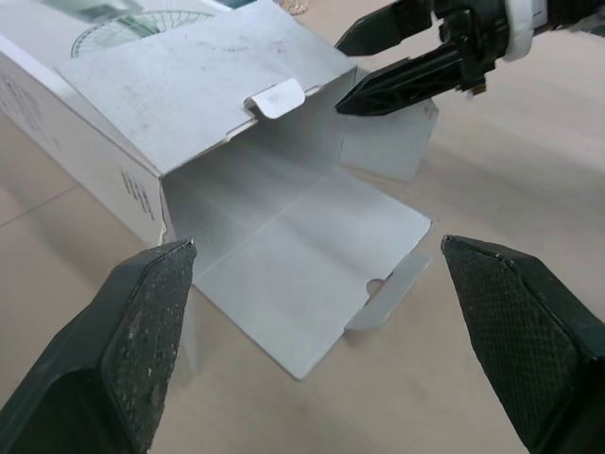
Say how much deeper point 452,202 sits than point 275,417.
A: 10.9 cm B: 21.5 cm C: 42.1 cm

A

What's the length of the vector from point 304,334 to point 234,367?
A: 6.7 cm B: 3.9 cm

B

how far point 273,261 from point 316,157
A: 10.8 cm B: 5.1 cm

A

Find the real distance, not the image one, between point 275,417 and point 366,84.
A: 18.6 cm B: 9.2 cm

A

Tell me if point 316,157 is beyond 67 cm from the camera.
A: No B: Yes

A

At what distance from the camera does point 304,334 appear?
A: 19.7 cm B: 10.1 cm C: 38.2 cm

A

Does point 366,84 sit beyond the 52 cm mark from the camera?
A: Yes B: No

B

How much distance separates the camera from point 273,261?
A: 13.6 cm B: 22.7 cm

B

